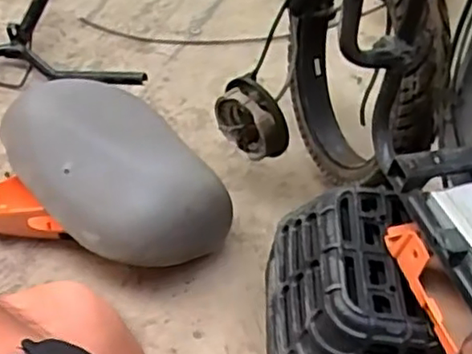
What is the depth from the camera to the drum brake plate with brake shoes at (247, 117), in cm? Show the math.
Edge pixels: (224, 91), (285, 151)
True span across the line of sight ≈ 12.3 cm
Span in pixels = √((285 - 224)² + (151 - 91)²) = 86 px
Focal length ≈ 630 px
Distance from the camera = focal length · true span / span in pixels = 630 · 12.3 / 86 = 90.1 cm
